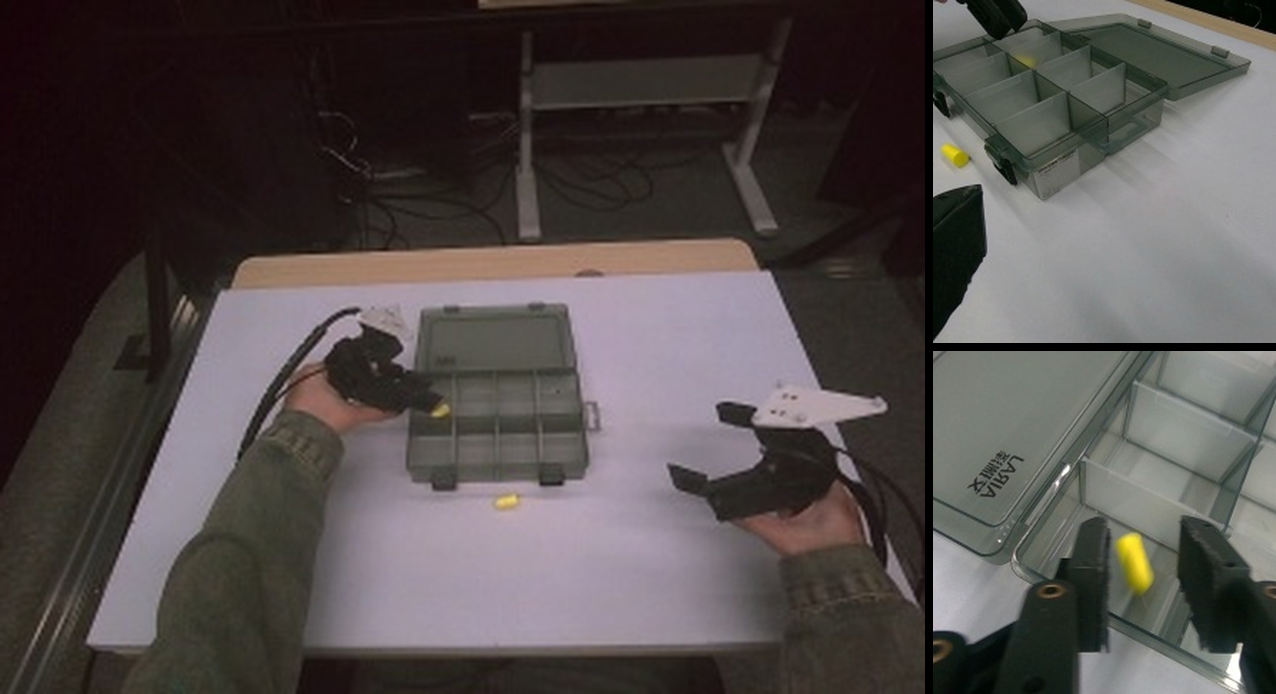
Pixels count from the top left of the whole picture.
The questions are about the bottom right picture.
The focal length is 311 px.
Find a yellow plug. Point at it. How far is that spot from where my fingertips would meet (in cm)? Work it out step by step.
Where the fingertips would meet: at (1143, 543), depth: about 11.4 cm
Yellow plug: at (1136, 564), depth: about 14.2 cm
Ahead = object depth - fingertip depth = 14.2 - 11.4 = 2.8 cm
Right of the fingertips: about -0.1 cm
Down from the fingertips: about 1.2 cm
Straight-line distance = sqrt(ahead^2 + right^2 + down^2) = sqrt(2.8^2 + (-0.1)^2 + 1.2^2) = 3.0 cm
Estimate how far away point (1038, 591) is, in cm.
6.9
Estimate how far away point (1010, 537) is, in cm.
13.1
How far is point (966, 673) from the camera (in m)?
0.057
